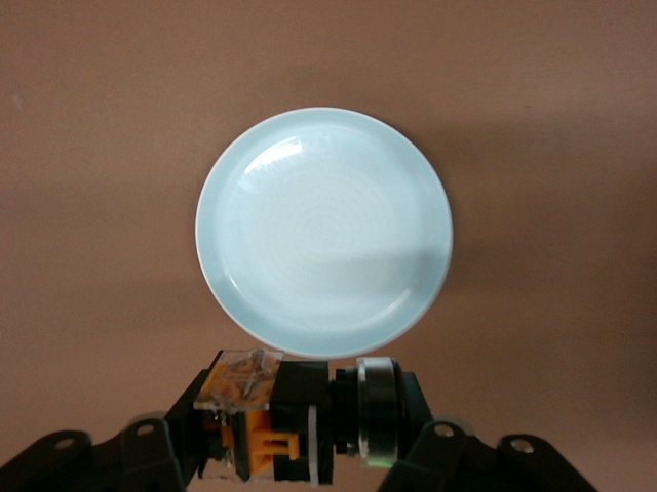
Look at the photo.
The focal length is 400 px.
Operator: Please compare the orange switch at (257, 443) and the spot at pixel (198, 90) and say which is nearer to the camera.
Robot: The orange switch at (257, 443).
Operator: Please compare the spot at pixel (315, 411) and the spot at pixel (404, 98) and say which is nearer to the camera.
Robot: The spot at pixel (315, 411).
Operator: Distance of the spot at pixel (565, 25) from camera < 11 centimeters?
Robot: No.
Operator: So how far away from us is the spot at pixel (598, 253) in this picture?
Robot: 29.7 centimeters.
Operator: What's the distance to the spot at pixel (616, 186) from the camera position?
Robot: 28.4 centimeters.
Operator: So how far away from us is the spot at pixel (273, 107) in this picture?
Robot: 28.3 centimeters.
